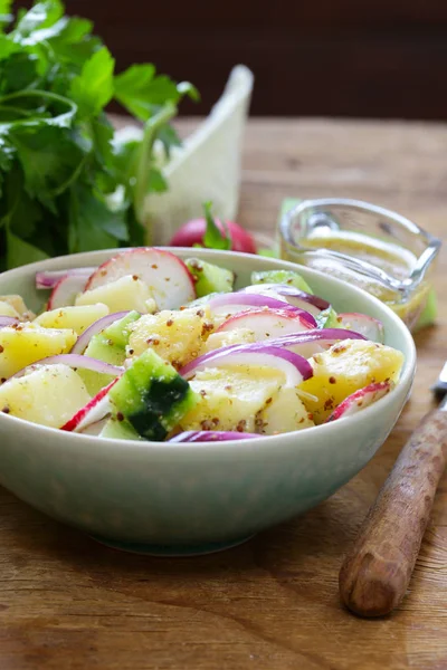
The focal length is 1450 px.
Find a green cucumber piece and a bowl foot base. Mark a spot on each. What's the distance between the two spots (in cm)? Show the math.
Green cucumber piece: at (151, 396), depth ≈ 44.3 cm
Bowl foot base: at (171, 547), depth ≈ 47.0 cm
Offset across the image ≈ 5.0 cm
Depth offset = 47.0 − 44.3 = 2.7 cm
Total distance = √(offset across the image² + depth offset²) = √(5.0² + 2.7²) = 5.7 cm
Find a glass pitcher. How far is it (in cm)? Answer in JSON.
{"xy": [363, 250], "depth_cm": 66.1}
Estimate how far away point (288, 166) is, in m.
0.84
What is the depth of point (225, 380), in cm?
46.0
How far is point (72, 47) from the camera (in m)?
0.67
